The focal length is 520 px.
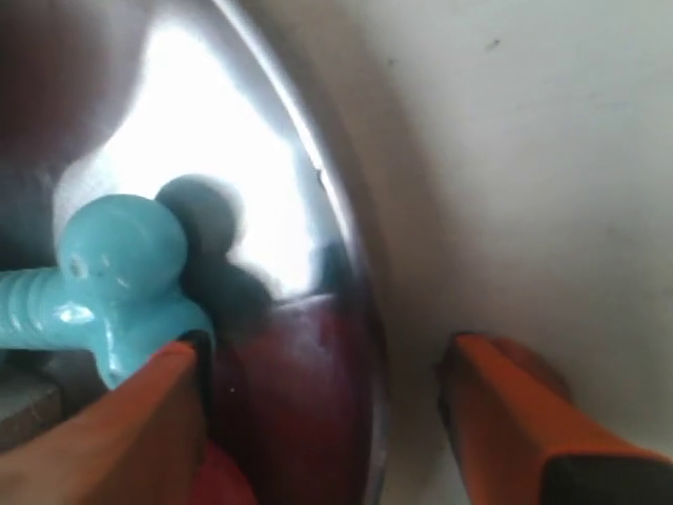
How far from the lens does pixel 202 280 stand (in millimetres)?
136

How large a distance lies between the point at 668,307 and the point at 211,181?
101 millimetres

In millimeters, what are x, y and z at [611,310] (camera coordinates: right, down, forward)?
(54, 16, 103)

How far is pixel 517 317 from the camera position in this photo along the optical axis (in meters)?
0.11

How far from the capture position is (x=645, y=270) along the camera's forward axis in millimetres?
98

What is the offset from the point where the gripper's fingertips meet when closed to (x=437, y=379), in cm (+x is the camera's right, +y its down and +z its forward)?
(2.5, 0.3, 0.4)

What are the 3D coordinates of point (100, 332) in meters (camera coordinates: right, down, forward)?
(-0.052, 0.023, 0.116)

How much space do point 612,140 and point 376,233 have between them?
0.165ft

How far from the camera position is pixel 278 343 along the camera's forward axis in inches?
5.12

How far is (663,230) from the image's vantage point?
0.312 feet

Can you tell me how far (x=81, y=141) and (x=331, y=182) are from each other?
0.07m

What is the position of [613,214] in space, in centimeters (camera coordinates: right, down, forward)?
(5.2, -0.3, 9.8)

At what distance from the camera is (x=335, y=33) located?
109 mm

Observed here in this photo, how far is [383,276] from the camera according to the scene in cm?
12.2

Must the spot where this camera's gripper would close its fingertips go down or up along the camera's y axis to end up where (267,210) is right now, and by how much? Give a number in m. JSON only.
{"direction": "up", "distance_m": 0.037}

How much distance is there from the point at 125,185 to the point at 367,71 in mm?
73

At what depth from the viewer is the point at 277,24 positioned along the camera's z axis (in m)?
0.11

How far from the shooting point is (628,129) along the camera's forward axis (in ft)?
0.30

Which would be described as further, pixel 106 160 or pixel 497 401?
pixel 106 160

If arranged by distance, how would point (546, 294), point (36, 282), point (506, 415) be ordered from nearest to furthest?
point (506, 415) < point (546, 294) < point (36, 282)

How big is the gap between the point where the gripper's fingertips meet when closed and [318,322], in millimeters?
11

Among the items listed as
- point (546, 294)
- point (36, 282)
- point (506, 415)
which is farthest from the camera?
point (36, 282)

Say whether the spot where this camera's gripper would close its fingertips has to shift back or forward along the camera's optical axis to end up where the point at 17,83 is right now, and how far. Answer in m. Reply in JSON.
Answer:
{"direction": "forward", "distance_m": 0.023}

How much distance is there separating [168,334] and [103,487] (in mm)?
55

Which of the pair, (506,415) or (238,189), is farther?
(238,189)

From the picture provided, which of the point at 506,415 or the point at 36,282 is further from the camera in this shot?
the point at 36,282

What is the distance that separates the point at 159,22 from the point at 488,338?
4.09 inches
